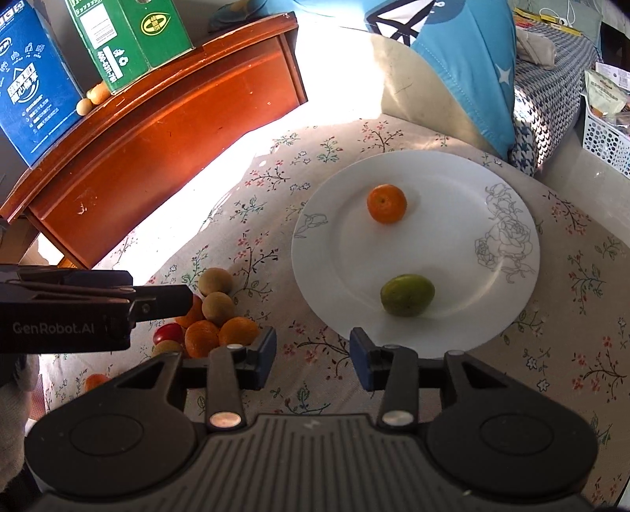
What's the z-distance of the white plate at (452, 188) from the camera?
Estimated at 23.9 centimetres.

Say whether the green fruit at (408, 295) sits closer to the lens than the red-brown wooden cabinet at (164, 118) does. Return a boolean.
true

Can you measure point (218, 70) to the red-brown wooden cabinet at (164, 118)?
My estimate is 9.8 centimetres.

Of the two, point (240, 212) and point (301, 325), which is closest to the camera?
The closer one is point (301, 325).

the depth at point (350, 62)?
Maybe 31.6 centimetres.

Which object has the greater depth, point (218, 70) or point (473, 140)?
Point (218, 70) is further away.

